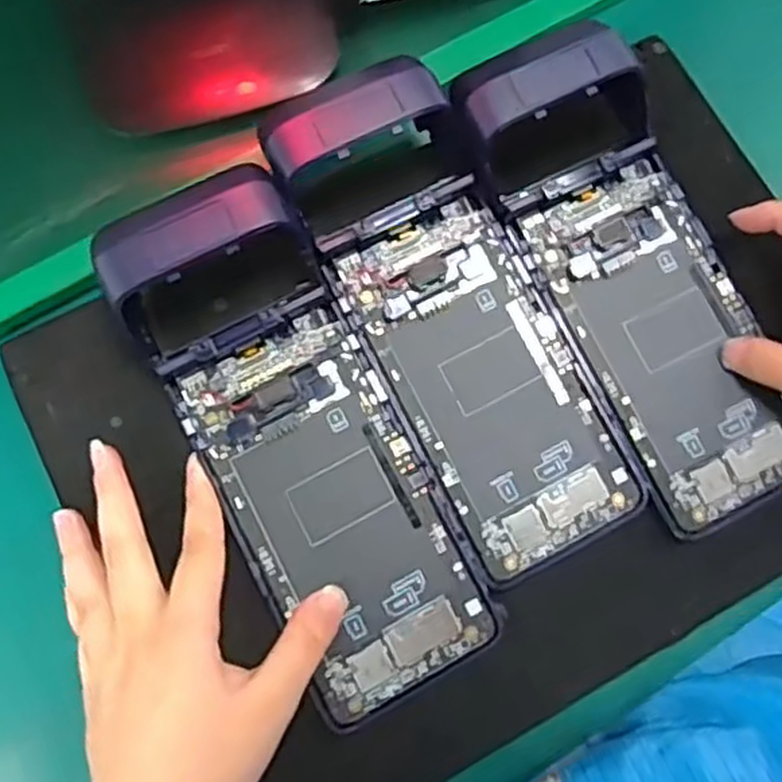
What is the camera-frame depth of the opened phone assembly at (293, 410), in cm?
34.4
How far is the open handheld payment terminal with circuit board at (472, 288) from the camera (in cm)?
34.2
